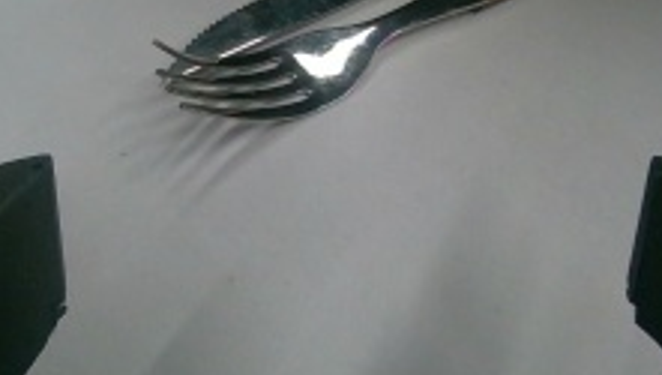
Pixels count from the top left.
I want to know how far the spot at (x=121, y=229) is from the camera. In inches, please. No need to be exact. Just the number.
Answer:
6
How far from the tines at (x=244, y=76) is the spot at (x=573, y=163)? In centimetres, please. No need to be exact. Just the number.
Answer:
9
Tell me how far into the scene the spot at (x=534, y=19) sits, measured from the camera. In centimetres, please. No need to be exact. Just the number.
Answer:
21
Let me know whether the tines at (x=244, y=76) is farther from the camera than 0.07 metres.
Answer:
Yes.
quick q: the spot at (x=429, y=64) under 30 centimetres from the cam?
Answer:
Yes.
